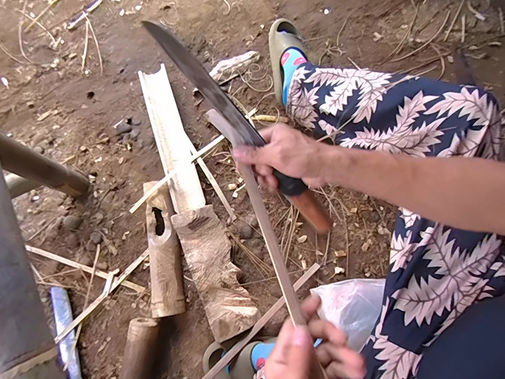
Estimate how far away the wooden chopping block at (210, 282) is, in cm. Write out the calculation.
Opposite edges: (191, 210), (241, 333)
Physical span ≈ 30.8 cm
Apparent span = √((241 − 191)² + (333 − 210)²) = 133 px
Focal length ≈ 290 px
Distance from the camera = focal length × physical span ÷ apparent span = 290 × 30.8 ÷ 133 = 67.2 cm
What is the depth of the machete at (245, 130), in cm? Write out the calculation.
Opposite edges: (149, 20), (329, 230)
Physical span ≈ 34.7 cm
Apparent span = √((329 − 149)² + (230 − 20)²) = 277 px
Distance from the camera = focal length × physical span ÷ apparent span = 290 × 34.7 ÷ 277 = 36.3 cm
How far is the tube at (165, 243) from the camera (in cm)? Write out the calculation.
Opposite edges: (161, 186), (169, 316)
Physical span ≈ 31.5 cm
Apparent span = √((169 − 161)² + (316 − 186)²) = 130 px
Distance from the camera = focal length × physical span ÷ apparent span = 290 × 31.5 ÷ 130 = 70.3 cm
